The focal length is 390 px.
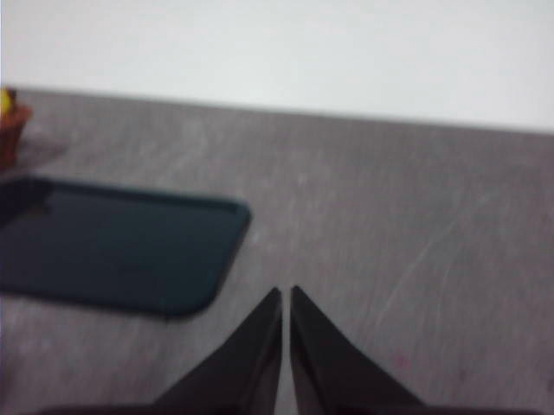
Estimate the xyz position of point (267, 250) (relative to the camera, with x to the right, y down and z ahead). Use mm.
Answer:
(-15, 39, 349)

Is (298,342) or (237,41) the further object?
(237,41)

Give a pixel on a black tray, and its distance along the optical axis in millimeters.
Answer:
[112,246], 338 millimeters

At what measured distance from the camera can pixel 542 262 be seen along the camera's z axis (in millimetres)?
351

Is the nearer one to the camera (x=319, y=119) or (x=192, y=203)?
(x=192, y=203)

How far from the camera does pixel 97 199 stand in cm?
40.6

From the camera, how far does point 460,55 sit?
2.081 feet

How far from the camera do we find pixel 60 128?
0.58 m

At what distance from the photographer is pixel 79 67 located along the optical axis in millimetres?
744

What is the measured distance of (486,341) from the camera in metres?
0.27

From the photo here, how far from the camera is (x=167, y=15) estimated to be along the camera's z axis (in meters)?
0.67

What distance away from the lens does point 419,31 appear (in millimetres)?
626

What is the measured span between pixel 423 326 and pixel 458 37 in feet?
1.72

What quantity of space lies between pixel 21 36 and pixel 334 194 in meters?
0.69

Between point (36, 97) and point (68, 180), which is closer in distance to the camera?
point (68, 180)

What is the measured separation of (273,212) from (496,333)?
223 mm

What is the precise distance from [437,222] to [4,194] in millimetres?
446

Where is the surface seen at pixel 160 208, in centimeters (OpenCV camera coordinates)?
(-12.4, 0.2, 39.4)
